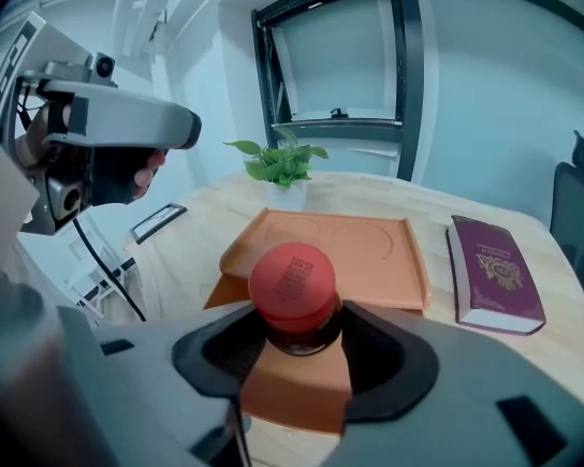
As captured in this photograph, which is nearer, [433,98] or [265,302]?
[265,302]

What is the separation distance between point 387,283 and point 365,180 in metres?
0.476

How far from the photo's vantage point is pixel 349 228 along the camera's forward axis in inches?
9.14

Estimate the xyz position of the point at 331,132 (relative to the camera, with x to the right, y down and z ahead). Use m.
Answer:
(0.223, -0.587, 0.824)

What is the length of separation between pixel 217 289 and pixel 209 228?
0.272m

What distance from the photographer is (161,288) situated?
0.898 ft

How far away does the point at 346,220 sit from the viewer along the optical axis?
24.6 cm

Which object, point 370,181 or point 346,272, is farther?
point 370,181

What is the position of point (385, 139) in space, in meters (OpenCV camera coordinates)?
(0.467, -0.471, 0.657)

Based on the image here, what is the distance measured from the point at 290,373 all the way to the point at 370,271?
14.9 cm

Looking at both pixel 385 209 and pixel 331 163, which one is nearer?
pixel 385 209

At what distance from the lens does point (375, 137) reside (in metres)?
0.691

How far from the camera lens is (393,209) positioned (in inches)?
14.57

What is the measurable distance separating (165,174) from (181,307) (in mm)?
1500

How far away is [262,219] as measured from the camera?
278 millimetres

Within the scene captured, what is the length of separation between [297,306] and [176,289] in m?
0.304

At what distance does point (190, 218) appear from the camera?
1.577ft

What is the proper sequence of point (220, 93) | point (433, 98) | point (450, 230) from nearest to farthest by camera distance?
point (450, 230)
point (433, 98)
point (220, 93)

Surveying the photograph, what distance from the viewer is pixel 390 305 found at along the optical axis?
138 millimetres

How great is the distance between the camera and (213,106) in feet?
2.847

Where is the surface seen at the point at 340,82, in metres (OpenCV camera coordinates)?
(0.290, -0.939, 0.739)

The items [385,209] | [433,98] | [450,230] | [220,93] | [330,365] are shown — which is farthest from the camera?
[220,93]

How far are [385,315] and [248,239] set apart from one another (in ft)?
0.672
